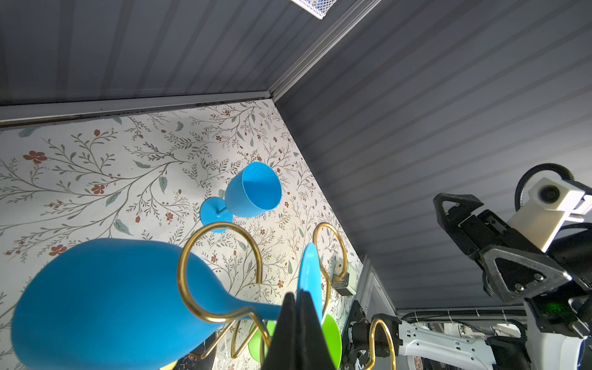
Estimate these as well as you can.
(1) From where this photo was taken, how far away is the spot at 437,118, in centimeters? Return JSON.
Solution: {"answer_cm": 60.2}
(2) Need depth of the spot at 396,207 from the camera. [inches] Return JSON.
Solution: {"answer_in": 29.5}
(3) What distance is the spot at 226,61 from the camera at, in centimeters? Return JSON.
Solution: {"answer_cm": 49.6}
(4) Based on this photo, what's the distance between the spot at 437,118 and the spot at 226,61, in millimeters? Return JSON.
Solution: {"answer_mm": 596}
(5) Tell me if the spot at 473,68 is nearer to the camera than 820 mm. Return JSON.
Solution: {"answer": true}
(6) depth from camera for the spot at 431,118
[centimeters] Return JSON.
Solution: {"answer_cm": 60.8}
